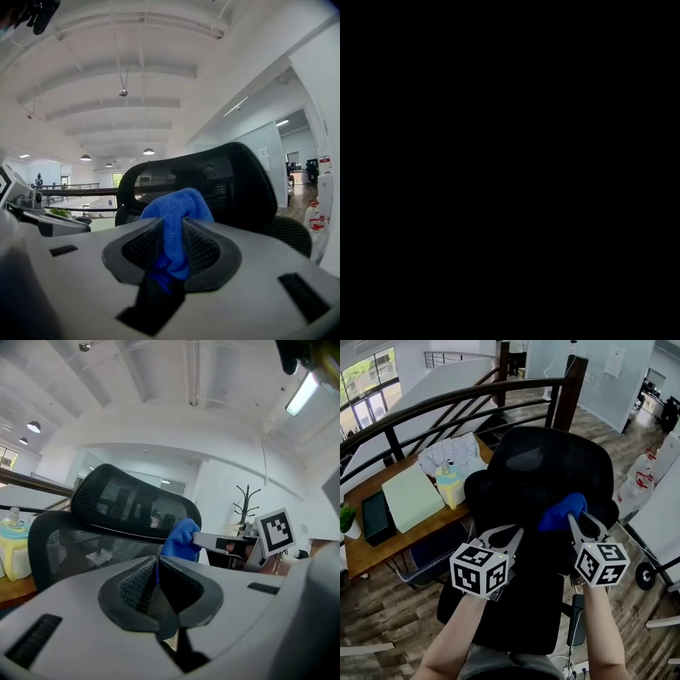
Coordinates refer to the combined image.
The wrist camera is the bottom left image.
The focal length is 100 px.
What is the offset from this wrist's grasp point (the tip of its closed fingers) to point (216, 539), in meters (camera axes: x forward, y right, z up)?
(0.063, 0.092, -0.002)

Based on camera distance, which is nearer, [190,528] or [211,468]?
[190,528]

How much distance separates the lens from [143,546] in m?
0.264

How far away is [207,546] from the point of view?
182mm

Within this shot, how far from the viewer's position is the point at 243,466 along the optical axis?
1.396 m

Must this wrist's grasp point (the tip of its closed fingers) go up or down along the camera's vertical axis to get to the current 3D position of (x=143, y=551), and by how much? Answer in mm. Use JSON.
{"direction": "down", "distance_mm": 62}

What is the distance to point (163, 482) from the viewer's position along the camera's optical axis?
3.644m

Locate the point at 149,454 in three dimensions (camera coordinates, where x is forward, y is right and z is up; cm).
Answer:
(345.0, -72.8, 214.0)

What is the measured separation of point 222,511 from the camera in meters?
1.386

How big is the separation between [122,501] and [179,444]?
5.530ft

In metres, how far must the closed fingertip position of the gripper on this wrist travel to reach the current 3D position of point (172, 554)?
0.088

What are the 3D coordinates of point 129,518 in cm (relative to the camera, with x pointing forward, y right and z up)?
(23.8, -10.0, -2.1)

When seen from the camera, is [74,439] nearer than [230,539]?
No

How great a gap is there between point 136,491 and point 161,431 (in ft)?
6.158

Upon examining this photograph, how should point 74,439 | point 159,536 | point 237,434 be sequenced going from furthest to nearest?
point 74,439 → point 237,434 → point 159,536

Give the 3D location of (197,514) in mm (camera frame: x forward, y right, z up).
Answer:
(333, 92, -14)

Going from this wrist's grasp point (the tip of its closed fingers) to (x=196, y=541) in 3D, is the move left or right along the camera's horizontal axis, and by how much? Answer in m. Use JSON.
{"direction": "right", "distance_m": 0.061}

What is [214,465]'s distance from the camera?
146.9cm

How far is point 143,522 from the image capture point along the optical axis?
265 millimetres

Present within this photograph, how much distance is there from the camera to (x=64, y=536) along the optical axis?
138mm

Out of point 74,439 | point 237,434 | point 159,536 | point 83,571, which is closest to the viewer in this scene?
point 83,571

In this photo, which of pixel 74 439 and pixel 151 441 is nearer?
pixel 151 441

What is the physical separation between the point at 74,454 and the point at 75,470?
1.739 feet

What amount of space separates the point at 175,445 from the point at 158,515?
5.321 feet

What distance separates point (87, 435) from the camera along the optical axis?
1.757m

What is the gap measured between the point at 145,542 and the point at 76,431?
4100 mm

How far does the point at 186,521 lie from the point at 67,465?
3.797 m
